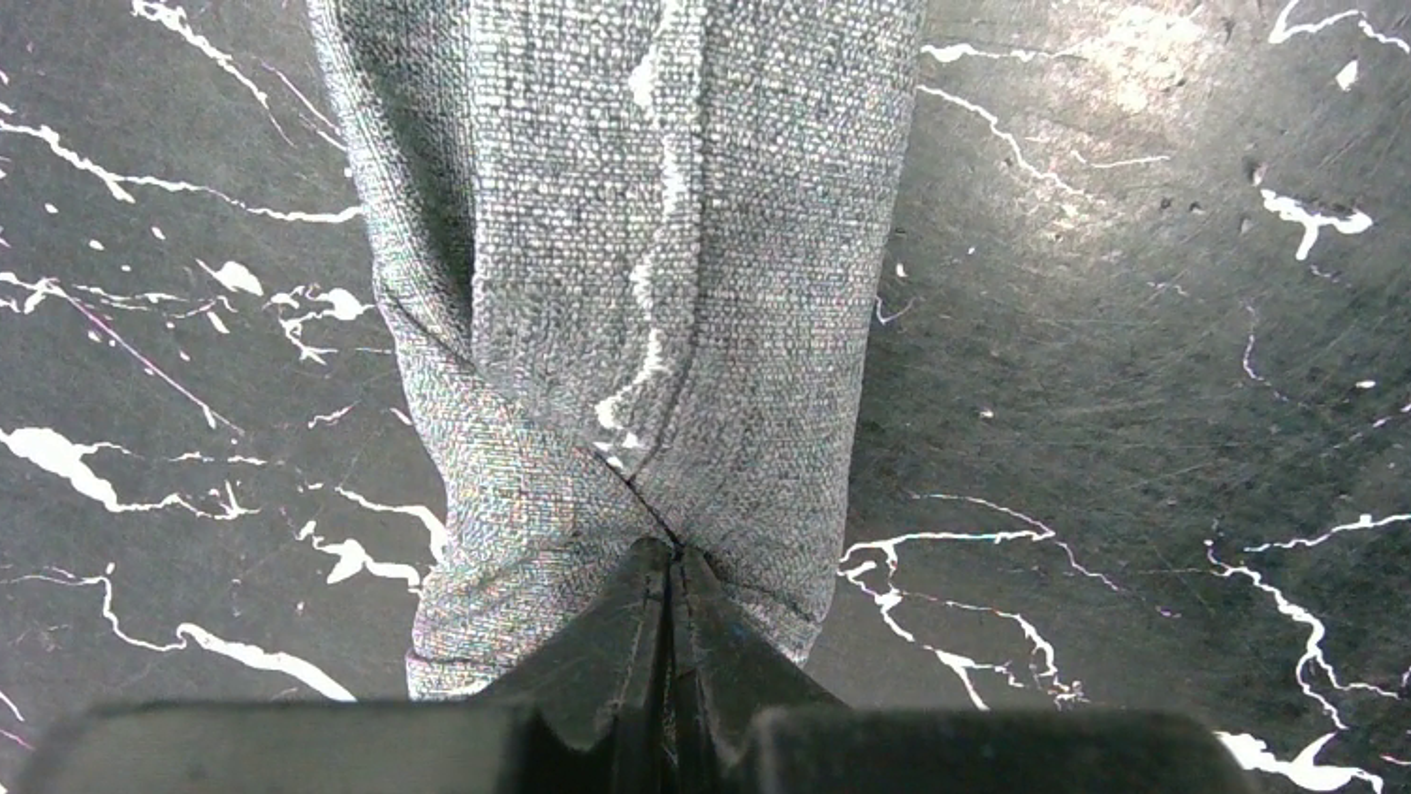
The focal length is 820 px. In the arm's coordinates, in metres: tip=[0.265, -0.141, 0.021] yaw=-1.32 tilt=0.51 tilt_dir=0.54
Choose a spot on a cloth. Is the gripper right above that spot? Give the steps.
Cloth: pixel (631, 155)
Where the gripper would land: (676, 526)
Error right in the image ≈ -0.002 m
Error up in the image ≈ 0.070 m
Image right, in the arm's axes = (cos(yaw), sin(yaw)) = (cos(-1.32), sin(-1.32)) = (0.248, -0.969)
Image up, in the arm's axes = (-sin(yaw), cos(yaw)) = (0.969, 0.248)
Move = error right × image right + error up × image up = -0.002 × (0.248, -0.969) + 0.070 × (0.969, 0.248) = (0.067, 0.019) m
Goal = tip + move = (0.265, -0.141) + (0.067, 0.019) = (0.332, -0.122) m
Length of the move = √(0.067² + 0.019²) = 0.070 m
Lined up (within 0.02 m)? 0.070 ≥ 0.02, so no
